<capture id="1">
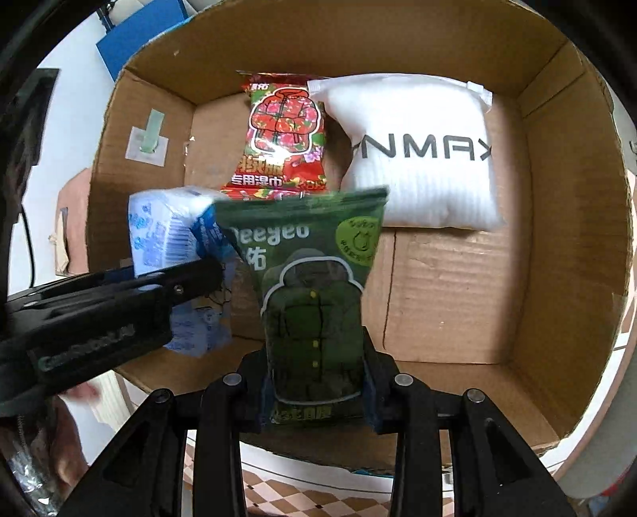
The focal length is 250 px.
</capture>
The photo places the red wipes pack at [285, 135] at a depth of 14cm.
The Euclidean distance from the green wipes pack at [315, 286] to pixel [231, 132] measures 18cm.
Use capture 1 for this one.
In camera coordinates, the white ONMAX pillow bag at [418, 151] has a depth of 10cm.
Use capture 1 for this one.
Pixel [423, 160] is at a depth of 10cm.
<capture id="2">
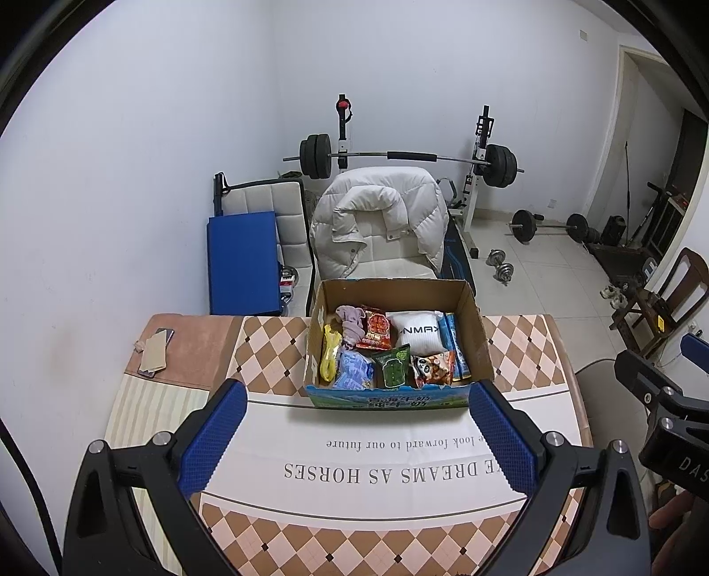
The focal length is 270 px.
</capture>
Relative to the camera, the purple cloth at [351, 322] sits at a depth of 58cm.
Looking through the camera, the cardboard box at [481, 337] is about 49cm away.
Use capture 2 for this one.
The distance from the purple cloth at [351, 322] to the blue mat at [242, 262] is 64cm.
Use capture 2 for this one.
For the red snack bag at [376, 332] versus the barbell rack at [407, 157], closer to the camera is the red snack bag.
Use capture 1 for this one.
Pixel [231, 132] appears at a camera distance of 19cm.
